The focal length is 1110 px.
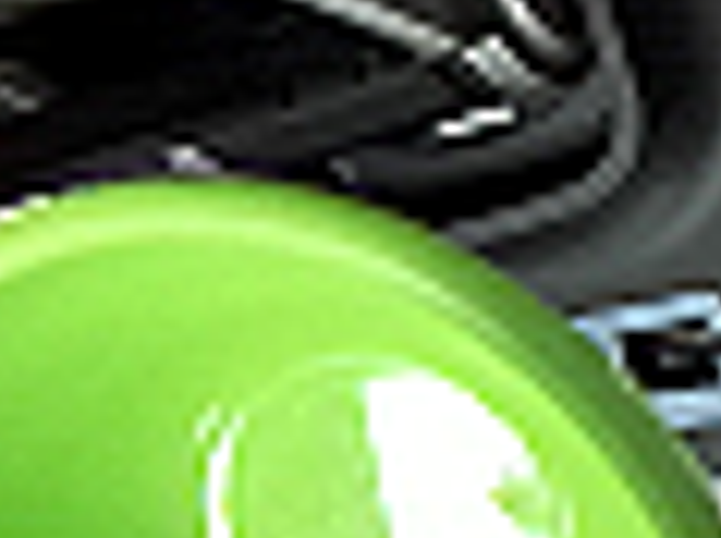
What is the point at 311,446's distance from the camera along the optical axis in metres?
0.177

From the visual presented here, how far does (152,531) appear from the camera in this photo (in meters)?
0.180

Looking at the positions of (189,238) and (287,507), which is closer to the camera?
(189,238)

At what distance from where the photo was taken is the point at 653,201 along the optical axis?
0.419m

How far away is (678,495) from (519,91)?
0.289 meters

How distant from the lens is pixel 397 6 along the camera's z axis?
1.156 ft

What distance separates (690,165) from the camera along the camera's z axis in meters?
0.408

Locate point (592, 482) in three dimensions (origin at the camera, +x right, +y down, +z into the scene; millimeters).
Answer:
(32, 29, 150)

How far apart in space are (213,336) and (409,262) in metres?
0.053

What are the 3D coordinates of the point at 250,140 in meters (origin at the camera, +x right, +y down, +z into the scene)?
(-0.042, -0.051, 0.449)

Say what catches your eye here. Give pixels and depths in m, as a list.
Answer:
- green bowl (262,531): 0.181 m

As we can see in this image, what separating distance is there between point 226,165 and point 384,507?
30.9cm

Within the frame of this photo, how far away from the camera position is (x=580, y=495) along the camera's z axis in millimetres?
153

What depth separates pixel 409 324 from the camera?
0.154 m

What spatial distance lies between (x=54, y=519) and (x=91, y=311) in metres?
0.038

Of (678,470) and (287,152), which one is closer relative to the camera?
(678,470)

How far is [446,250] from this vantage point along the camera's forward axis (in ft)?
0.398
